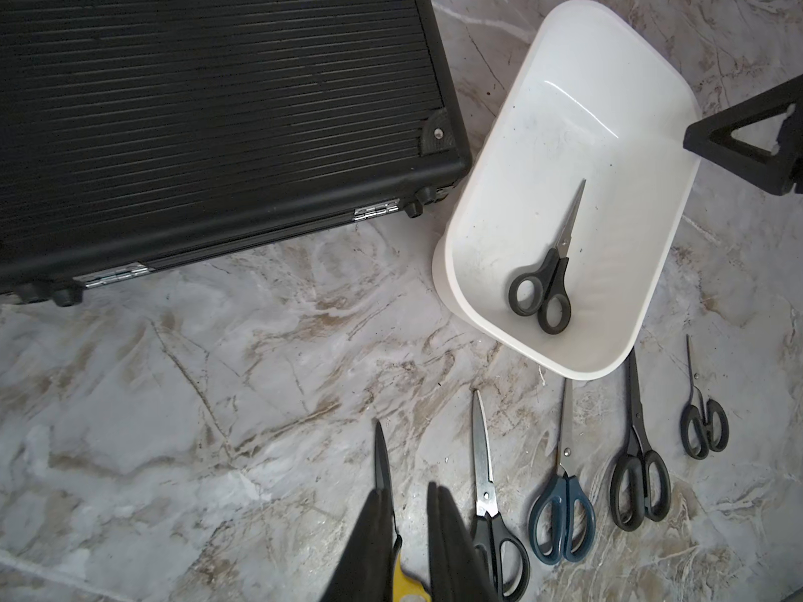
[request] Pushing the black case at <151, 134> rightward: does that bring it nearer the image centre?
(1) yes
(2) no
[reply] 1
[request] After flipping this image so left swaps with right, is the scissors at <546, 279> on the left or right?
(1) right
(2) left
[reply] 2
[request] To centre the scissors at <546, 279> by extending the frame, which side should I extend, right or left?
(1) right
(2) left
[reply] 1
